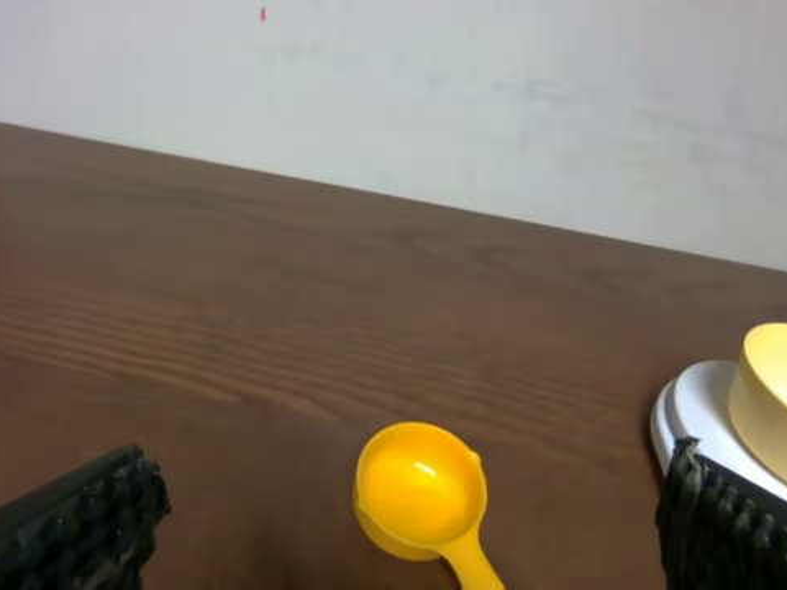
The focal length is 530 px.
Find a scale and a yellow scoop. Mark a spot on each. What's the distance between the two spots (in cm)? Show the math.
Scale: at (691, 410), depth ≈ 32.8 cm
Yellow scoop: at (420, 492), depth ≈ 28.2 cm
Gap across the image ≈ 17.1 cm
Depth gap = 32.8 - 28.2 = 4.6 cm
Total distance = √(gap across the image² + depth gap²) = √(17.1² + 4.6²) = 17.7 cm
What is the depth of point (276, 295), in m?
0.410
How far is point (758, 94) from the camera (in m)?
0.528
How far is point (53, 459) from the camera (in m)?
0.261
